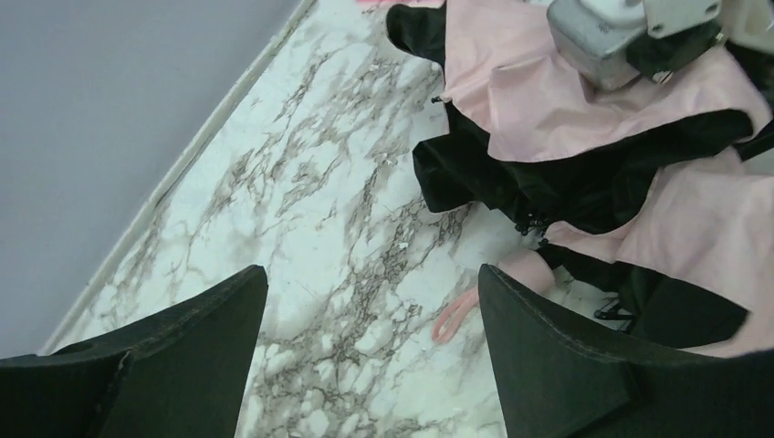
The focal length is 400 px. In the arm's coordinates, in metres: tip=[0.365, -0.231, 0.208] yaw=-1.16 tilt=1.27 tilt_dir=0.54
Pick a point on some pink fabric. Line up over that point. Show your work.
Pink fabric: pixel (517, 88)
Where the gripper would land: (473, 325)
Error right in the picture ~ 0.060 m
Error up in the picture ~ 0.101 m
Picture right, in the arm's axes = (cos(yaw), sin(yaw)) = (cos(-1.16), sin(-1.16)) = (0.399, -0.917)
Picture up, in the arm's axes = (-sin(yaw), cos(yaw)) = (0.917, 0.399)
Move = error right * picture right + error up * picture up = 0.060 * (0.399, -0.917) + 0.101 * (0.917, 0.399) = (0.117, -0.015) m
Goal = tip + move = (0.365, -0.231) + (0.117, -0.015) = (0.482, -0.246) m
Distance to move = sqrt(0.117**2 + (-0.015)**2) = 0.118 m
Lined up already (within 0.02 m)? 0.118 >= 0.02, so no
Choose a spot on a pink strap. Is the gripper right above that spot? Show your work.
Pink strap: pixel (458, 309)
Where the gripper would land: (473, 325)
Error right in the picture ~ -0.011 m
Error up in the picture ~ 0.012 m
Picture right, in the arm's axes = (cos(yaw), sin(yaw)) = (cos(-1.16), sin(-1.16)) = (0.399, -0.917)
Picture up, in the arm's axes = (-sin(yaw), cos(yaw)) = (0.917, 0.399)
Move = error right * picture right + error up * picture up = -0.011 * (0.399, -0.917) + 0.012 * (0.917, 0.399) = (0.007, 0.015) m
Goal = tip + move = (0.365, -0.231) + (0.007, 0.015) = (0.372, -0.216) m
Distance to move = sqrt(0.007**2 + 0.015**2) = 0.017 m
Lined up (within 0.02 m)? 0.017 < 0.02, so yes
